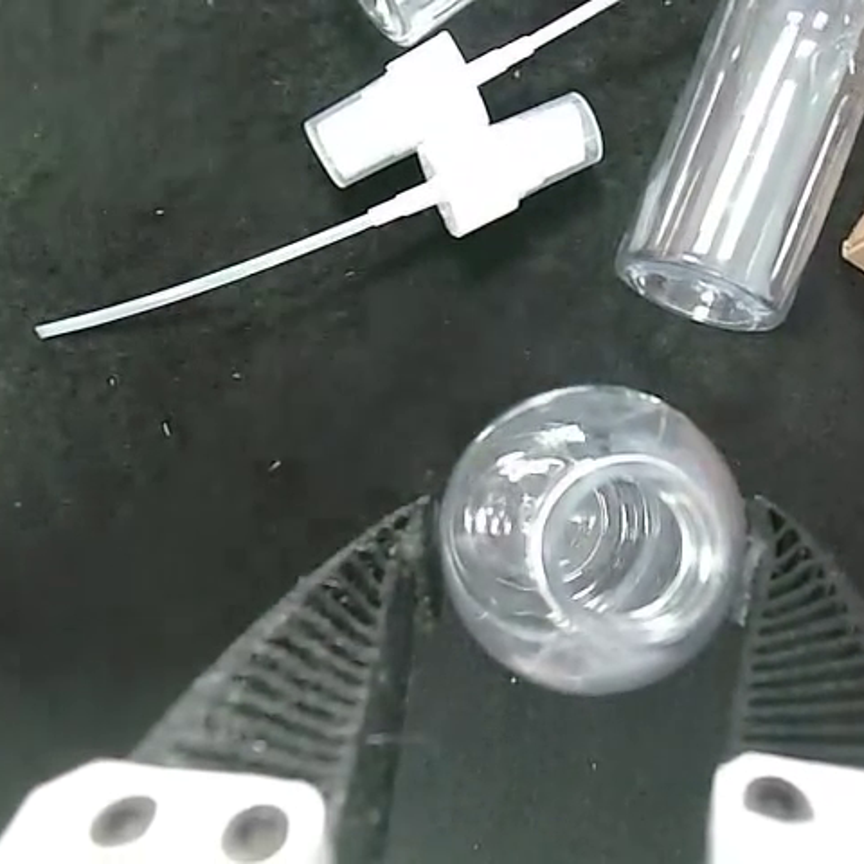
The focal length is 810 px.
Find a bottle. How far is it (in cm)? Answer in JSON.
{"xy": [760, 139], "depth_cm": 19.7}
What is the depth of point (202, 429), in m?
0.206
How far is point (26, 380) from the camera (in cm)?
20.5
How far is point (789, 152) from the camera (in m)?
0.197
